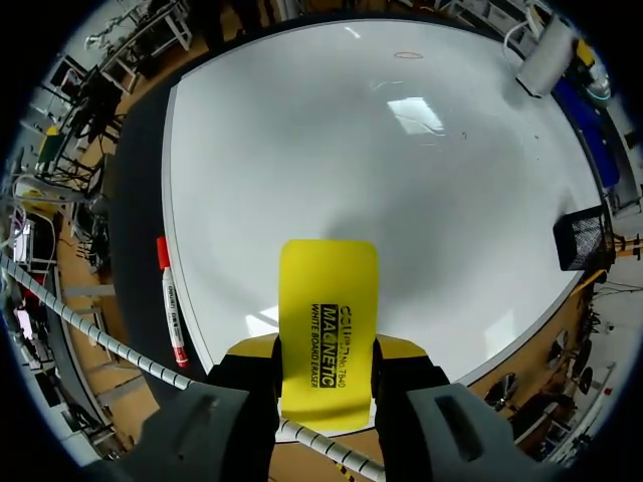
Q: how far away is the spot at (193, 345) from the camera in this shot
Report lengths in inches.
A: 7.2
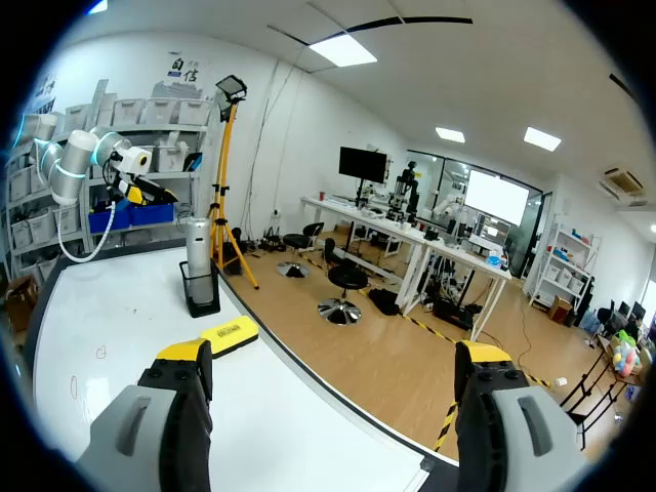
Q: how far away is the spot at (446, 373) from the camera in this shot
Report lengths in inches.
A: 48.5
